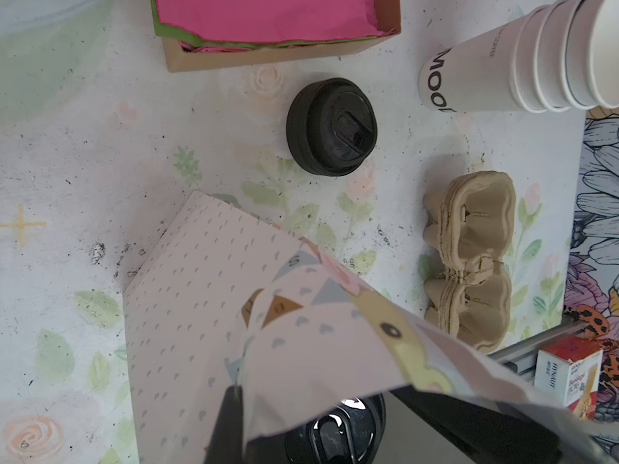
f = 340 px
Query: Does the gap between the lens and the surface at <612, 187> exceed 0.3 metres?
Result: yes
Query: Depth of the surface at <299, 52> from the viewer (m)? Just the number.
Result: 0.305
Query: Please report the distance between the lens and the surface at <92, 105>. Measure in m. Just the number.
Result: 0.239
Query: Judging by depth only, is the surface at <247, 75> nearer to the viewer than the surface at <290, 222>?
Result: yes
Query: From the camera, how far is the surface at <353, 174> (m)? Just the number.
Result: 0.396
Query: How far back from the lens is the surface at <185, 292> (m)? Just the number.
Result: 0.198
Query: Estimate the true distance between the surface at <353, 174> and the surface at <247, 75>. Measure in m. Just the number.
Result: 0.158
